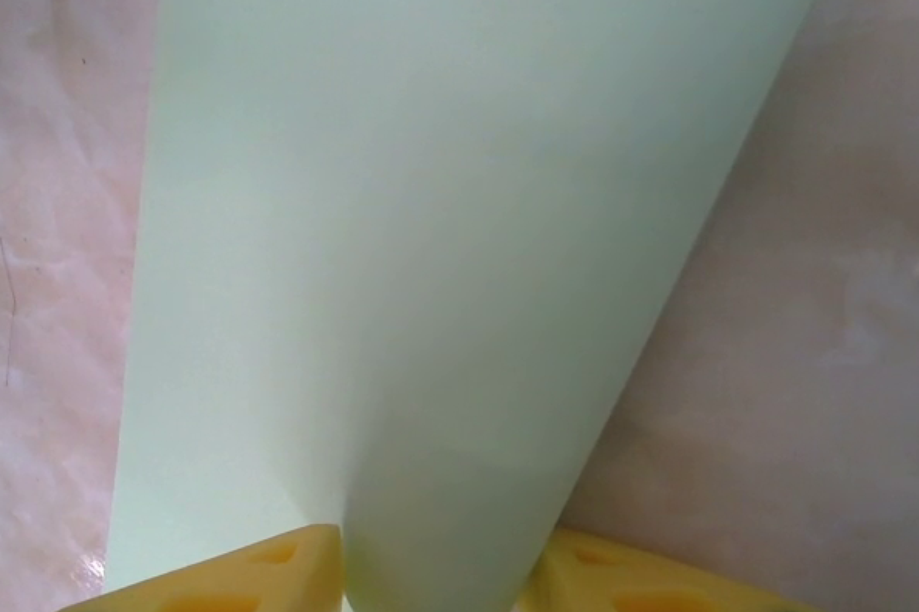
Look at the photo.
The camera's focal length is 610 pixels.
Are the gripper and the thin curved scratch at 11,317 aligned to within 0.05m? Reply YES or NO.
NO
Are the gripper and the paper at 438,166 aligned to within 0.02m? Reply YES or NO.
NO
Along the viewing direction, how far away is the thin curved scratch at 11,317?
0.136m
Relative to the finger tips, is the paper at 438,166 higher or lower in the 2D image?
higher
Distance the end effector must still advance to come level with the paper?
0.012m
